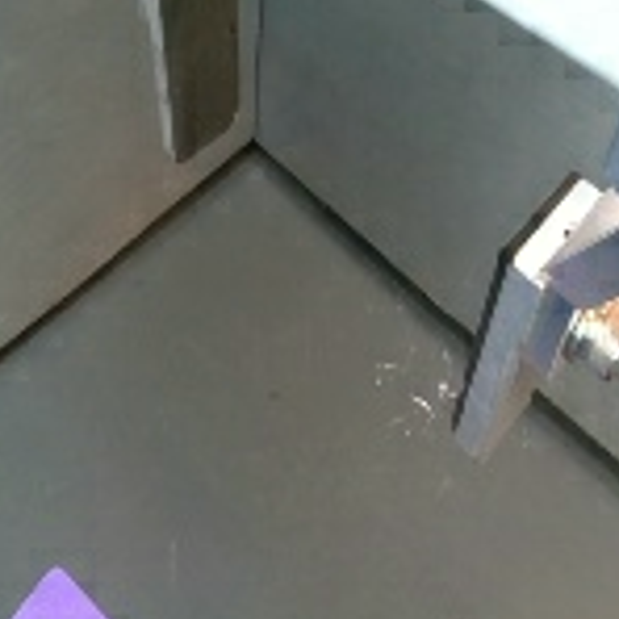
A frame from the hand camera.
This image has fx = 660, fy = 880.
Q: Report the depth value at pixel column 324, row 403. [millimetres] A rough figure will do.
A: 342
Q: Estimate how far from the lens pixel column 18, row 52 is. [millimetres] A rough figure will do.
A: 353
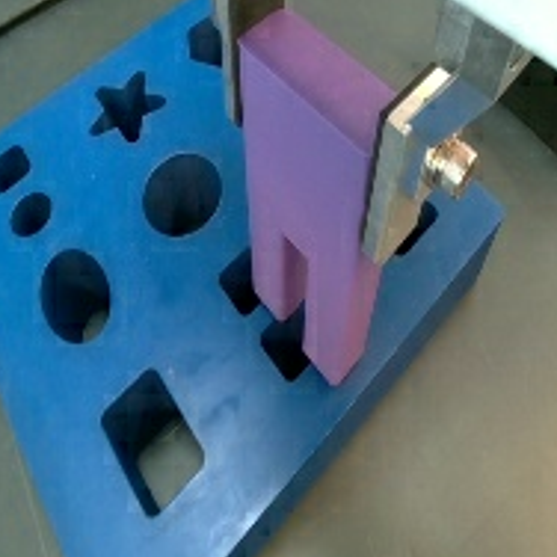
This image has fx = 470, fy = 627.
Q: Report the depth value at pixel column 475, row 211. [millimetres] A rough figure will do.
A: 234
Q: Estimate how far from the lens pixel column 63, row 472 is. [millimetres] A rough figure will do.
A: 195
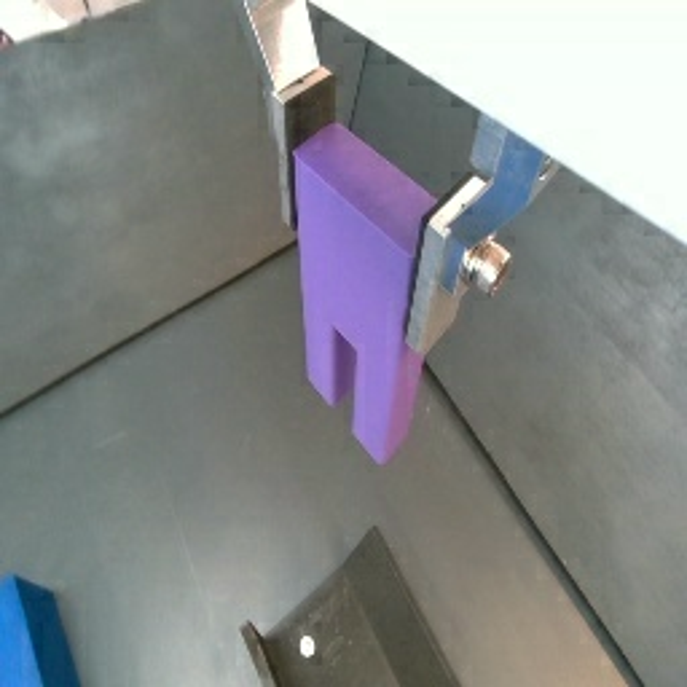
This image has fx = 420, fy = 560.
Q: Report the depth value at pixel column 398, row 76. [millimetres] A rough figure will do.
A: 427
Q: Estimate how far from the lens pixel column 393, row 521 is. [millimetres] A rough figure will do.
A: 352
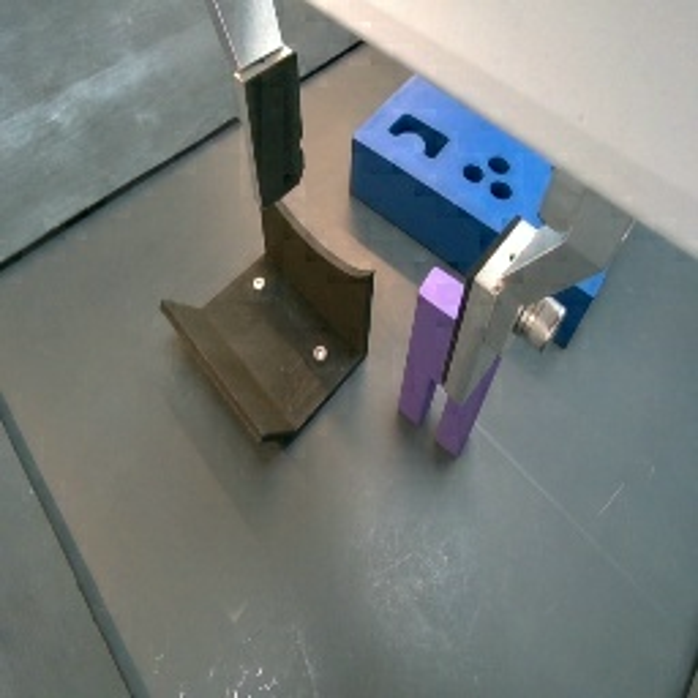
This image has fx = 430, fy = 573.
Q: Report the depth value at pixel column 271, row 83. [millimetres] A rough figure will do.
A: 140
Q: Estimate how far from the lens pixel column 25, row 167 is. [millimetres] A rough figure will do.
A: 382
